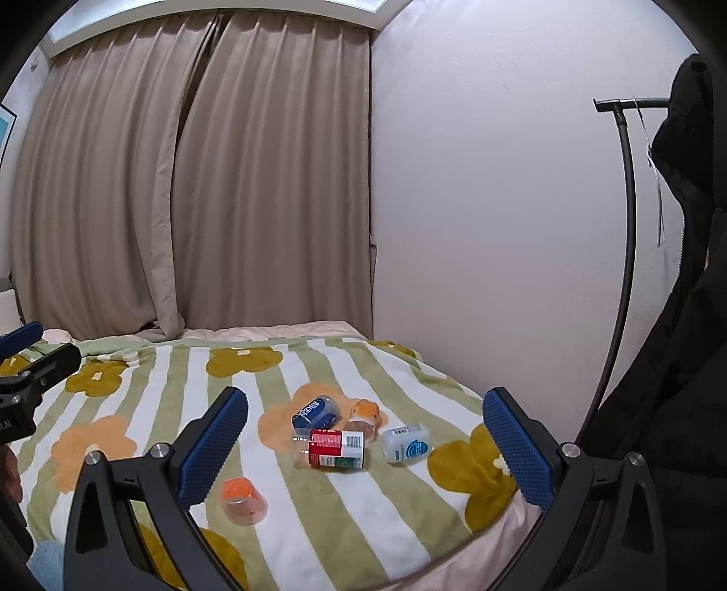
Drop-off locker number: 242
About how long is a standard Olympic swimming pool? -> A standard Olympic swimming pool is 50 metres long.
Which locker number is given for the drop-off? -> Locker 242
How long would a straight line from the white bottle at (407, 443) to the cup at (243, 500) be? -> 27.7 cm.
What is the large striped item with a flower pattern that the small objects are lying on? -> It is a bed covering with green and white stripes.
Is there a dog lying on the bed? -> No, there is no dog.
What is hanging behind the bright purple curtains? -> The curtains are beige-brown, not purple.
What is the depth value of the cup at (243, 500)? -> 29.7 cm.
